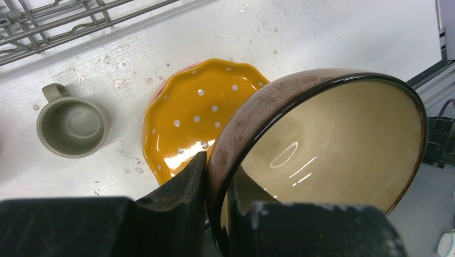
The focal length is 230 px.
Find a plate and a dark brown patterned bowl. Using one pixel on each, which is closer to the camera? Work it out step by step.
Plate: at (193, 105), depth ≈ 29.4 cm
Dark brown patterned bowl: at (323, 136), depth ≈ 16.6 cm
Comparison: 16.6 < 29.4
Answer: dark brown patterned bowl
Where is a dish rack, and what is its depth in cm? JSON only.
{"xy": [27, 23], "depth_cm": 25.7}
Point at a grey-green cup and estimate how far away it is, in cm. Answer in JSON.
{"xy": [73, 122], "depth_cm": 28.3}
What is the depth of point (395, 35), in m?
0.464
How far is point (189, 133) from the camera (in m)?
0.300
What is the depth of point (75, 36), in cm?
27.5
